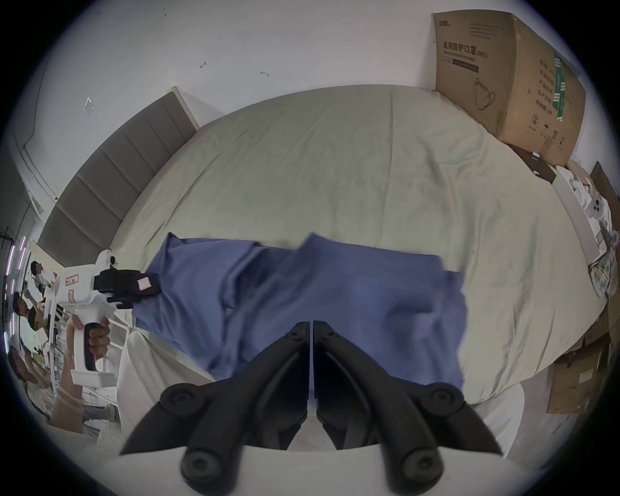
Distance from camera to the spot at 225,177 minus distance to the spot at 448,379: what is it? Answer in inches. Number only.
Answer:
10.9
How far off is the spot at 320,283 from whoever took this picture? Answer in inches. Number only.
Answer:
8.2
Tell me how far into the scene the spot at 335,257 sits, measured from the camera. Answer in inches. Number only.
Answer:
8.8
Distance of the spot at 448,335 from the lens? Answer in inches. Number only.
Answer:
5.6
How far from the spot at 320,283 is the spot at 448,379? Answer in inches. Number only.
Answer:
7.2
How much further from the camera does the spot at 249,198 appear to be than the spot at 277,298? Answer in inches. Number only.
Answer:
4.7
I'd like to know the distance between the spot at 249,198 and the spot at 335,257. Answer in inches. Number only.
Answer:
8.3
